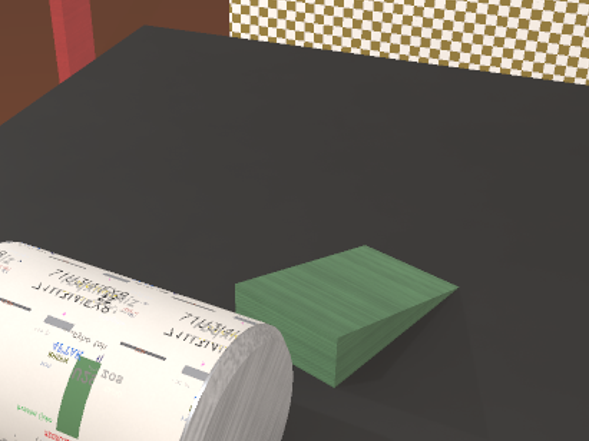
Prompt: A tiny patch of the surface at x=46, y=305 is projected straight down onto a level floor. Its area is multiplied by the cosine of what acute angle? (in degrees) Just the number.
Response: 16

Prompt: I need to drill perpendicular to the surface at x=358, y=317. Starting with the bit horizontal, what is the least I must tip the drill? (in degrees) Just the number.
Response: 75

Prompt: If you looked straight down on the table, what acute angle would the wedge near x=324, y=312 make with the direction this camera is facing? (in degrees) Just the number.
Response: 39

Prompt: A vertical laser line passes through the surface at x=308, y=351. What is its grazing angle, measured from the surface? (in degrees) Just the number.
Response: 0

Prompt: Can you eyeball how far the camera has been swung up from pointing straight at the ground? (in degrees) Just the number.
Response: 59

